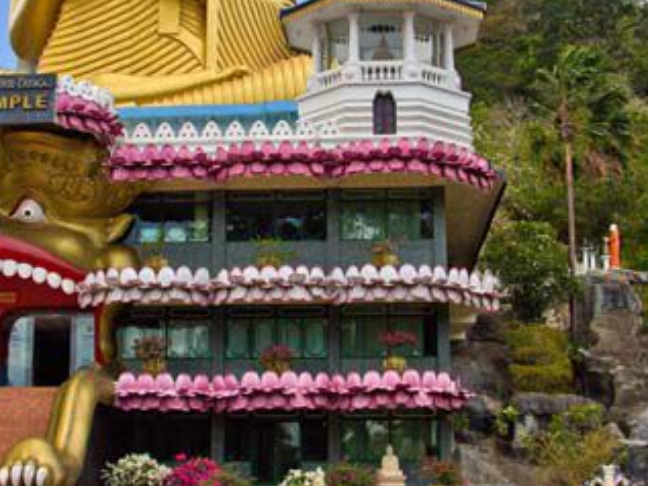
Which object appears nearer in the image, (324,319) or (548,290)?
(324,319)

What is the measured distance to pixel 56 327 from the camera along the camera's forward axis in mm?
37476

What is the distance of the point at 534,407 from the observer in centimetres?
3649

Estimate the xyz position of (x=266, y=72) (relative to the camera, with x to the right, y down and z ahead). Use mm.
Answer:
(-1566, -4670, 35524)

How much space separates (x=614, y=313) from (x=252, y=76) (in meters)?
15.9

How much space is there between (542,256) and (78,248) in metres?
18.7

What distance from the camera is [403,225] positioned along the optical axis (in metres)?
30.0

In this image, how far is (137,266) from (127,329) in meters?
1.71

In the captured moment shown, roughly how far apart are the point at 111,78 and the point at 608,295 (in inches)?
745

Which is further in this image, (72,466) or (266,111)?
(266,111)

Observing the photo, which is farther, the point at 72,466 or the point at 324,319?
the point at 324,319

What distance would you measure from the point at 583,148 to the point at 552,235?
6292 millimetres

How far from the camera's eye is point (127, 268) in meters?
28.7

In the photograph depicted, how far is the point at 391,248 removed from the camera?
29178 mm

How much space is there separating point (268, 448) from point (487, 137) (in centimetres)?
3255

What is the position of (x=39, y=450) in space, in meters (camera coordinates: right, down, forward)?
(-5.10, 3.72, 23.42)

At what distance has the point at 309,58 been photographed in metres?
35.6

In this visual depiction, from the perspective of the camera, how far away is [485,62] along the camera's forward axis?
2885 inches

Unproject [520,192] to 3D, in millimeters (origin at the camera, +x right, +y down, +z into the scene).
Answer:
(8216, -2110, 54879)

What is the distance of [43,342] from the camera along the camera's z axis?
3801 cm

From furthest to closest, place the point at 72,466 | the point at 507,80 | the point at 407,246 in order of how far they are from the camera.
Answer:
the point at 507,80 > the point at 407,246 > the point at 72,466

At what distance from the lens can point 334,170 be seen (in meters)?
28.7

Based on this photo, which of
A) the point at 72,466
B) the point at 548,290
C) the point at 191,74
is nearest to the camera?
the point at 72,466
